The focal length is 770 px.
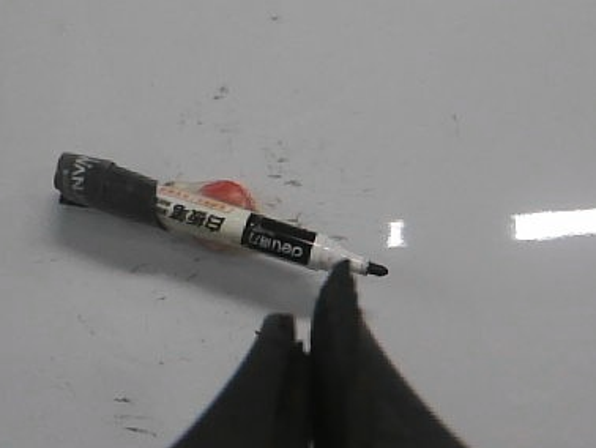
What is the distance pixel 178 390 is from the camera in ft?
1.07

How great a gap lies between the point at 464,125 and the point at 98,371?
0.19 metres

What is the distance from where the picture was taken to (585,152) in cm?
32.9

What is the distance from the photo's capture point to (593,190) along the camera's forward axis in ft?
1.07

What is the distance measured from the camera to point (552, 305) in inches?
12.68

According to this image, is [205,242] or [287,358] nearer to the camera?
[287,358]

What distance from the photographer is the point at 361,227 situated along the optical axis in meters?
0.33

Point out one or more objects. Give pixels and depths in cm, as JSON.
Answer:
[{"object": "uncapped marker", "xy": [213, 216], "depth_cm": 30.7}]

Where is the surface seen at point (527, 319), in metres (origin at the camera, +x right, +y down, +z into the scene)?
(0.095, 0.040, 0.322)

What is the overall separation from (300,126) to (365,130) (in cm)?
2.8

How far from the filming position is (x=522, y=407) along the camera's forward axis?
1.044 feet

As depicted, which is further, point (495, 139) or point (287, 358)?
point (495, 139)

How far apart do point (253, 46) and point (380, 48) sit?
5.7 centimetres

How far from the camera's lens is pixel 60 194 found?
328 mm

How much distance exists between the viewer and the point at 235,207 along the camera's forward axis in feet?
1.02

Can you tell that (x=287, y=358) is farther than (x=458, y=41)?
No

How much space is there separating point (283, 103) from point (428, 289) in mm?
102

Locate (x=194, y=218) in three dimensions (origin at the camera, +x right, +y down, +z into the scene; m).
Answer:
(-0.041, -0.002, 0.308)
